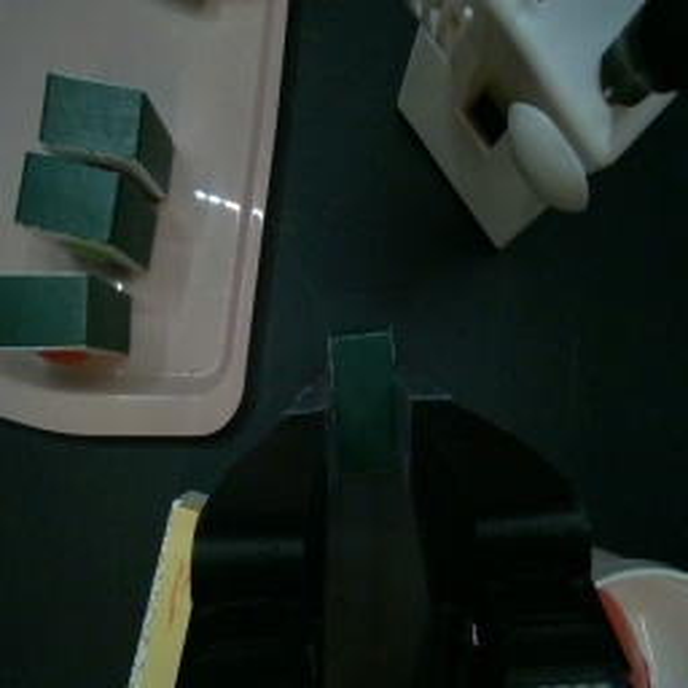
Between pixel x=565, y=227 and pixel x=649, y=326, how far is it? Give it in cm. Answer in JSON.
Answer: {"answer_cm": 5}
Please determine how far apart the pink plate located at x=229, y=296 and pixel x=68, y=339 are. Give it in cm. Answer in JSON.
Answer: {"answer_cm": 6}
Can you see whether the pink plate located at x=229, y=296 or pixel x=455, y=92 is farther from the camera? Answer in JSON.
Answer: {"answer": "pink plate located at x=229, y=296"}
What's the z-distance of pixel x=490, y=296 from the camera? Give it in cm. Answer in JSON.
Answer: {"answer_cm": 20}
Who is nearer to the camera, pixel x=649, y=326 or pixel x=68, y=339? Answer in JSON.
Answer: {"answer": "pixel x=68, y=339"}
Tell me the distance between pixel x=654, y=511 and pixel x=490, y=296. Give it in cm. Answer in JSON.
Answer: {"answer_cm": 11}
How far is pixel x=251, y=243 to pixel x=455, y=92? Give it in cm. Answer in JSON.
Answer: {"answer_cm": 10}
